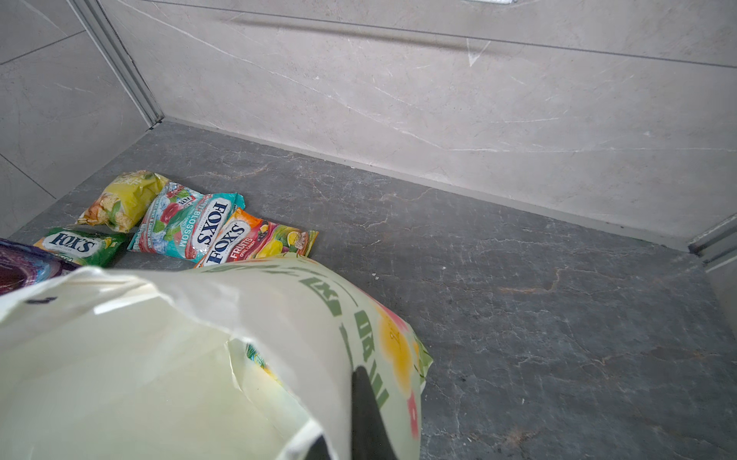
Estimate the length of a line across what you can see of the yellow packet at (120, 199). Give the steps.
Physical size ≈ 8.0 cm
Edges: (106, 187), (141, 218)
Size in pixels = √((141 - 106)² + (218 - 187)²) = 47 px
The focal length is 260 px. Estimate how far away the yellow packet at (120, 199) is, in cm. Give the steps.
Distance = focal length × physical size / size in pixels = 260 × 8.0 / 47 = 44.3 cm
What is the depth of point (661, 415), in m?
0.289
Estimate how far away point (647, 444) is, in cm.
27.5
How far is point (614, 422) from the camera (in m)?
0.286
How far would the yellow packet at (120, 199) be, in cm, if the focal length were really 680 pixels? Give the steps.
Distance = focal length × physical size / size in pixels = 680 × 8.0 / 47 = 115.7 cm
